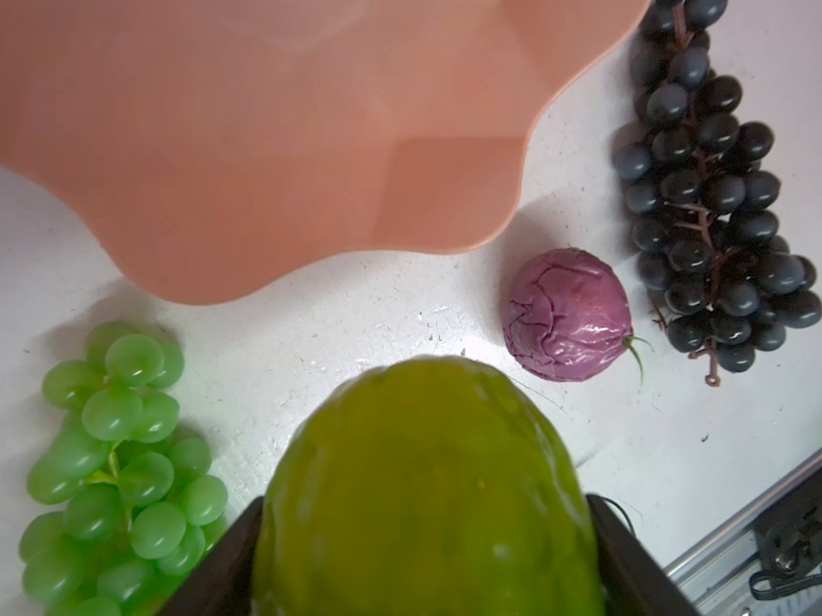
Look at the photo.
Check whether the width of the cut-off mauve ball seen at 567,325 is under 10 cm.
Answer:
Yes.
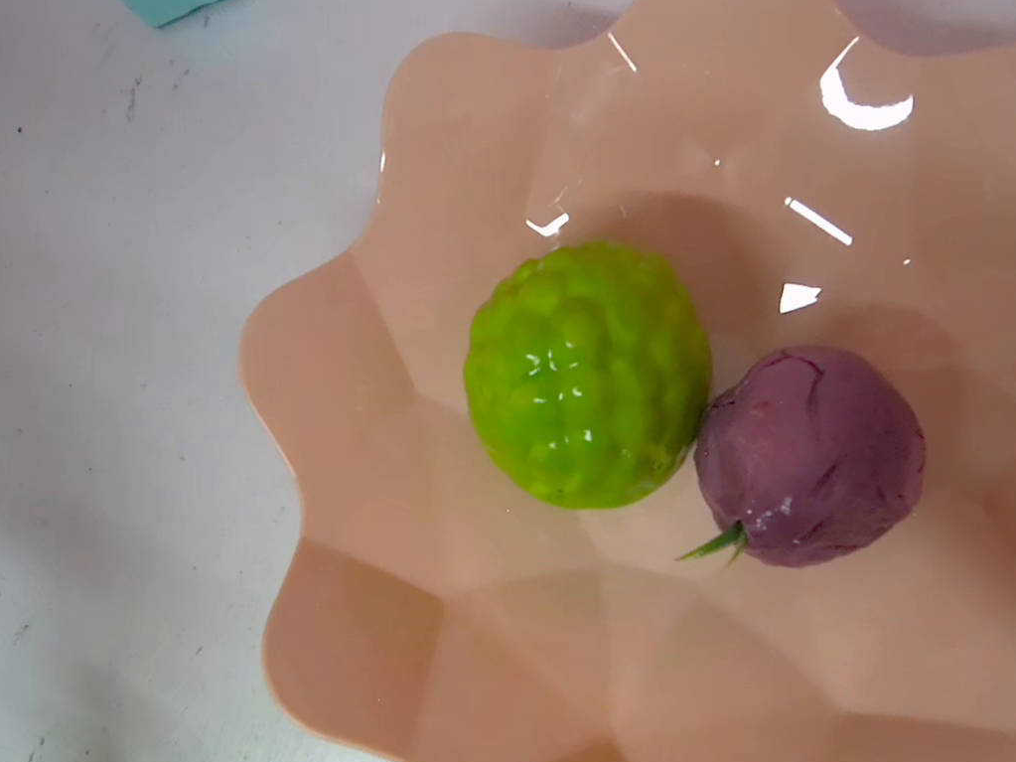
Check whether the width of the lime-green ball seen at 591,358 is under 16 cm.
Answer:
Yes.
